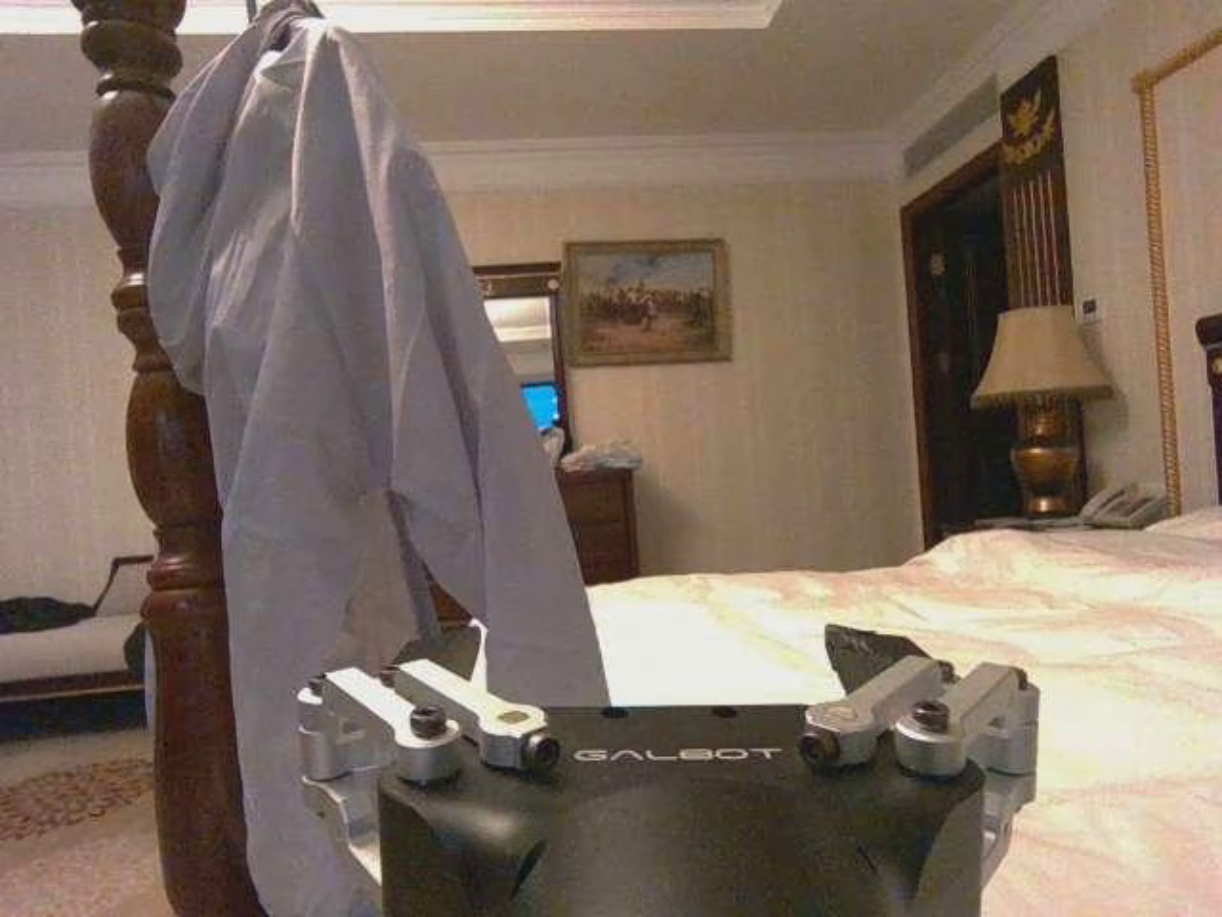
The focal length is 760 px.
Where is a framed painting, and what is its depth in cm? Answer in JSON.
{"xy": [642, 300], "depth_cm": 381.2}
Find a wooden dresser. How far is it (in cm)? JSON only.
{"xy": [600, 507], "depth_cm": 327.5}
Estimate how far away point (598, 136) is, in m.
3.73
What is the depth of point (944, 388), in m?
3.80
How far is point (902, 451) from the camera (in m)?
3.98
